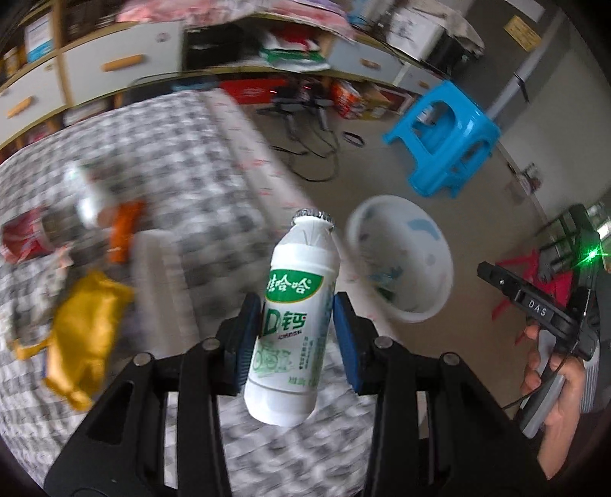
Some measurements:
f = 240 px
Tell me how wide the white drink bottle at pixel (294,317) is. Report lengths in m.
Answer: 0.032 m
between the orange wrapper at pixel (124,233) and the white drink bottle at pixel (294,317) which is further from camera
Answer: the orange wrapper
Which is the more faraway one, the quilted bed at pixel (199,153) or the white trash bucket at pixel (405,302)?
Answer: the white trash bucket
How long would a straight line from the white drink bottle at pixel (294,317) to the quilted bed at pixel (199,153) be (m)?
Answer: 0.243 m
